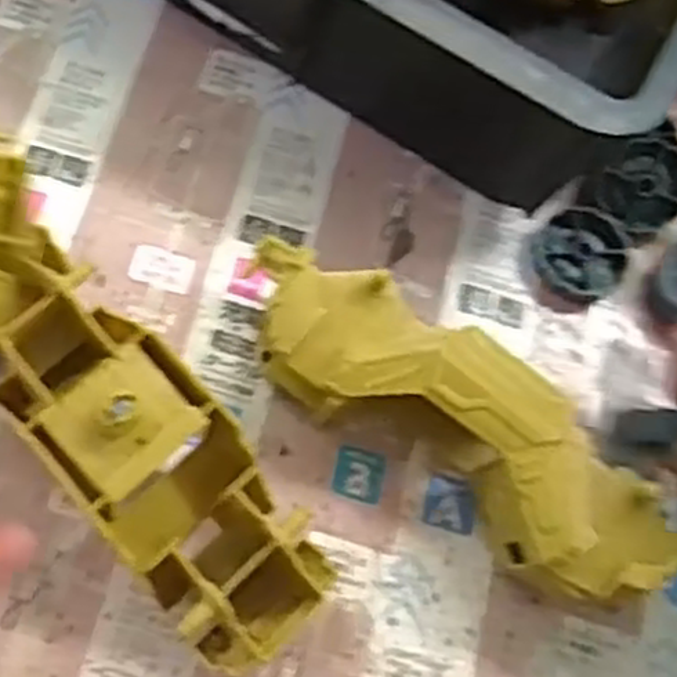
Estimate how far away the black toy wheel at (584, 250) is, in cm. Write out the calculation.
Endpoints: (526, 259), (629, 259)
True size ≈ 4.3 cm
Size in the image = 629 − 526 = 103 px
Focal length ≈ 1010 px
Depth = focal length × true size / size in the image = 1010 × 4.3 / 103 = 42.2 cm
